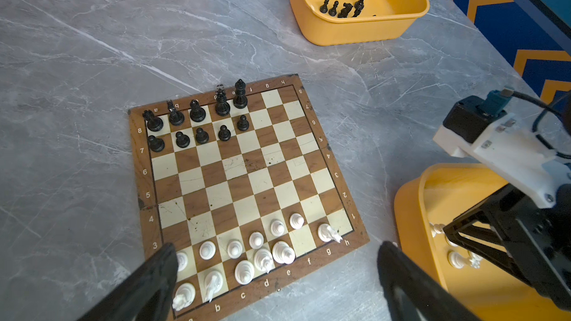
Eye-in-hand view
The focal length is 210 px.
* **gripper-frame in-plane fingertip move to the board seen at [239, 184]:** left: 4.5 cm, down: 7.8 cm
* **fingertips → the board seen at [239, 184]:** 16.9 cm
